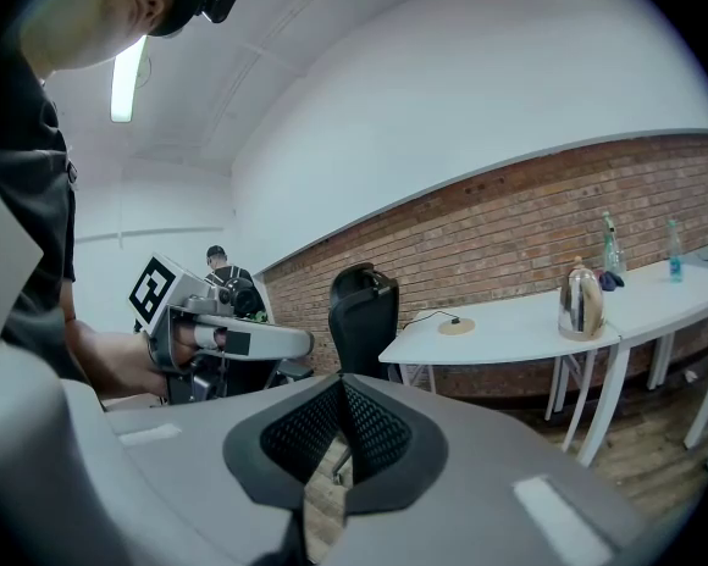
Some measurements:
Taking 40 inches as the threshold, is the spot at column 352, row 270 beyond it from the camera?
no
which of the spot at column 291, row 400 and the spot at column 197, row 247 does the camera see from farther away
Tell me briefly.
The spot at column 197, row 247, it's more distant.
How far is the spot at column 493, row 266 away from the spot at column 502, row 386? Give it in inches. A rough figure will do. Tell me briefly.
I'd say 30 inches.
